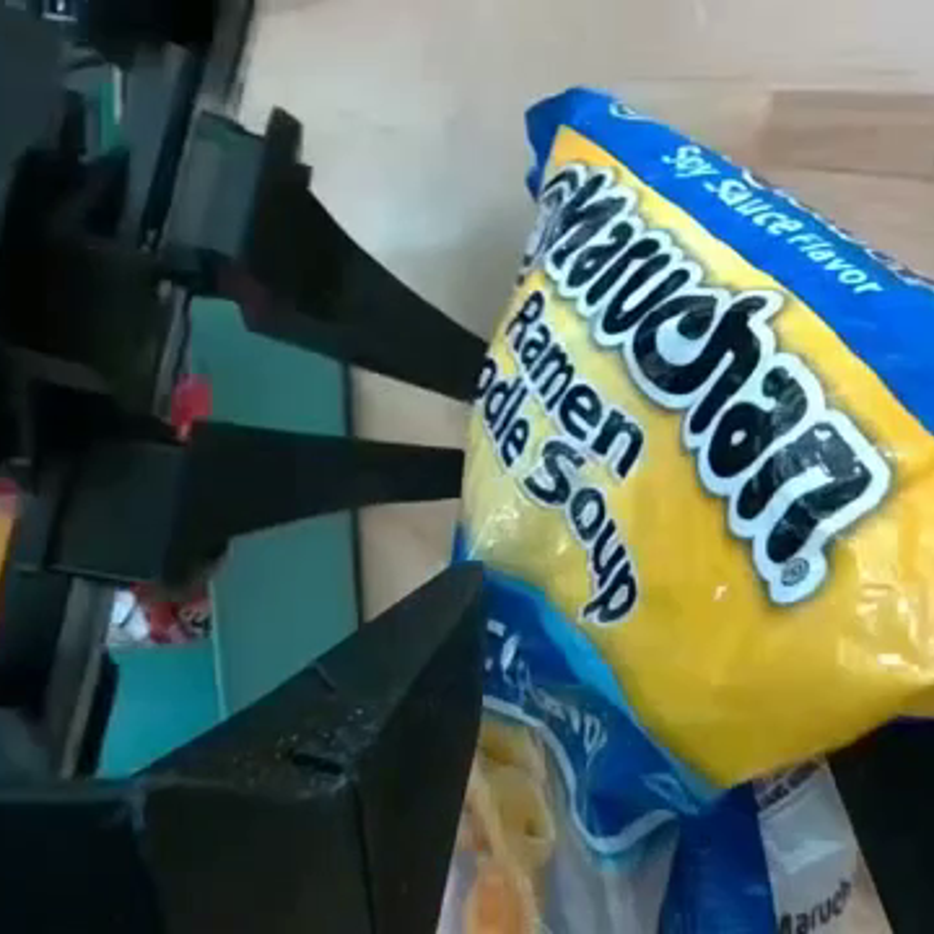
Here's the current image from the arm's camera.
the blue-and-yellow noodle packet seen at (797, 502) L-R distance from jaws = 0.9 centimetres right
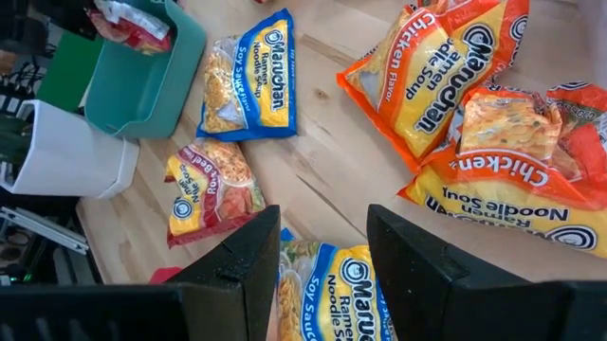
the blue-and-yellow noodle packet seen at (249, 109) L-R distance from jaws = 6.7 centimetres left
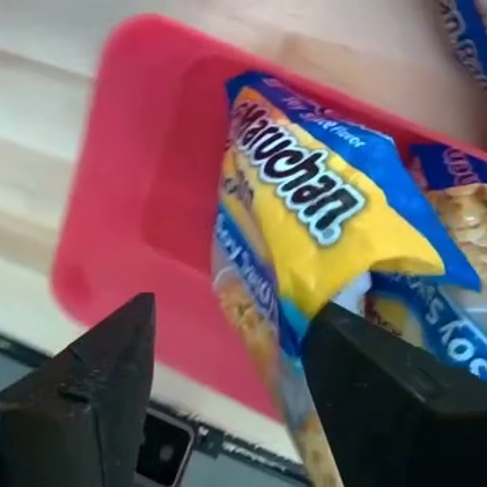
the blue-and-yellow noodle packet seen at (328, 218) L-R distance from jaws = 2.1 centimetres right
